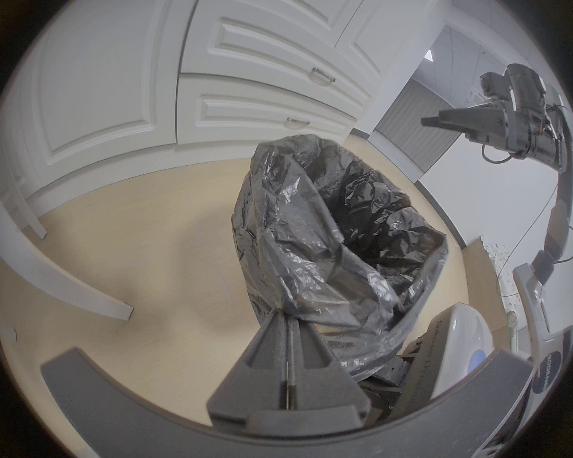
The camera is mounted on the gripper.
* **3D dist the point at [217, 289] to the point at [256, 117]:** 0.474 meters
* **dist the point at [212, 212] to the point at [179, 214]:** 0.077 meters
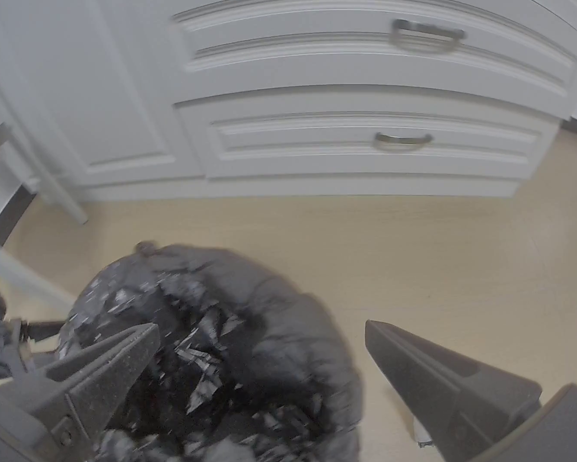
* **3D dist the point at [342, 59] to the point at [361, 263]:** 0.342 meters
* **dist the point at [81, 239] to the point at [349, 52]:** 0.783 meters
